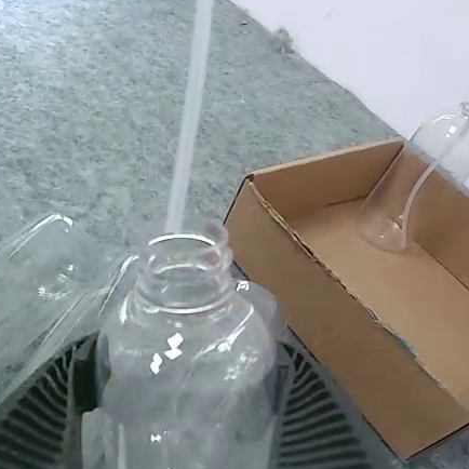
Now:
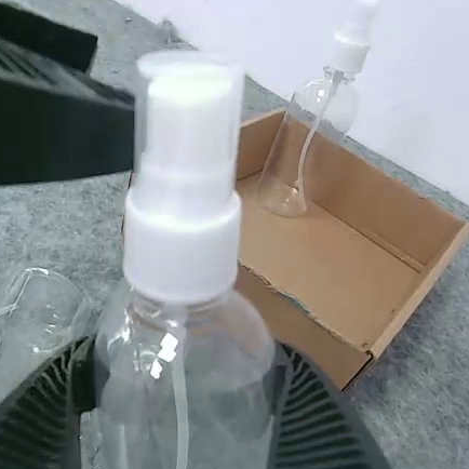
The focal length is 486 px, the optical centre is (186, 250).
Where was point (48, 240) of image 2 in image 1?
[146, 229]
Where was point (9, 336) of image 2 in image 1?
[101, 317]
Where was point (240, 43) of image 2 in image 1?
[355, 64]
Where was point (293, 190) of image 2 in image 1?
[394, 224]
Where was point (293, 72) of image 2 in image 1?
[406, 102]
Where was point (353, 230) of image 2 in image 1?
[452, 277]
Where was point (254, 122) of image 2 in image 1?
[367, 148]
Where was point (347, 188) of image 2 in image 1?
[455, 232]
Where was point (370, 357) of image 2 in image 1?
out of view
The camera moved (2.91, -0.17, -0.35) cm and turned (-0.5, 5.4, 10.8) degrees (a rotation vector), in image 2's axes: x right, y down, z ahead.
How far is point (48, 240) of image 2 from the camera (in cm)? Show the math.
Same point in image 1: (146, 229)
Lens distortion: small
With the camera's turn undone = (146, 229) rotated by (0.5, -5.4, -10.8) degrees = (96, 237)
Shift in x = 96 − 48 = 48 px
Pixels from centre = 96 − 186 = -90 px
Depth = (focal length × move right − pixels from centre × move ahead) ÷ shift = (486 × 2.91 − (-90) × (-0.35)) ÷ 48 = (1414.26 − 31.5) ÷ 48 = 1382.76 ÷ 48 = 28.8 cm
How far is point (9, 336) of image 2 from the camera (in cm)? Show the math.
Same point in image 1: (101, 317)
Lens distortion: small
With the camera's turn undone = (101, 317) rotated by (0.5, -5.4, -10.8) degrees = (67, 333)
Shift in x = 67 − 9 = 58 px
Pixels from centre = 67 − 186 = -119 px
Depth = (focal length × move right − pixels from centre × move ahead) ÷ shift = (486 × 2.91 − (-119) × (-0.35)) ÷ 58 = (1414.26 − 41.65) ÷ 58 = 1372.61 ÷ 58 = 23.7 cm
